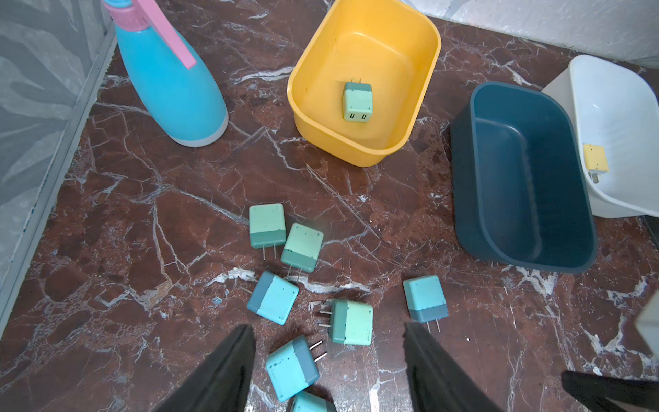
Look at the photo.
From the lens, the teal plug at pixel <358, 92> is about 0.335 metres away.
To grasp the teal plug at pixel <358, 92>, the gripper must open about 0.043 metres.
